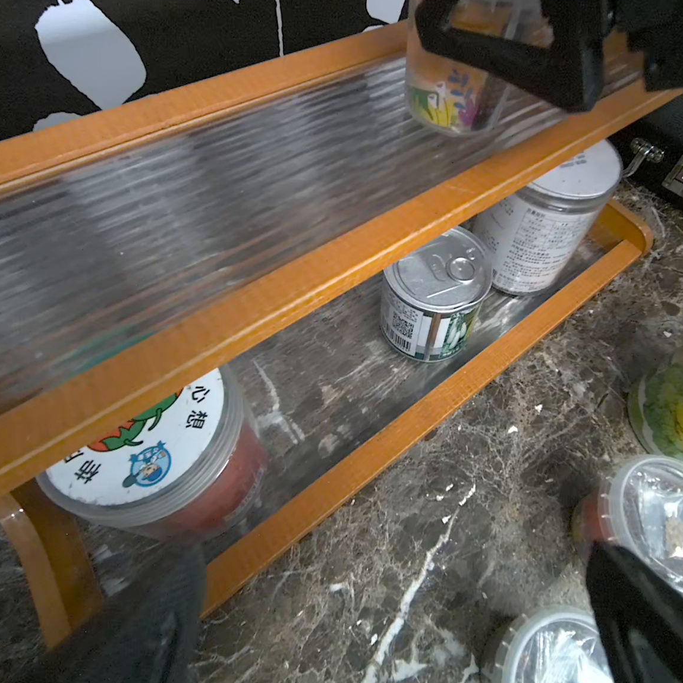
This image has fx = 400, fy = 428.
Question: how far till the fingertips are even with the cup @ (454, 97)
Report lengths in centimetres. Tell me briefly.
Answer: Looks like 15.2 centimeters.

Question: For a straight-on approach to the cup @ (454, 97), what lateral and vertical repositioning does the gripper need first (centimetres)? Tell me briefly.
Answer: Correction is 2.7 centimeters right and 9.7 centimeters up.

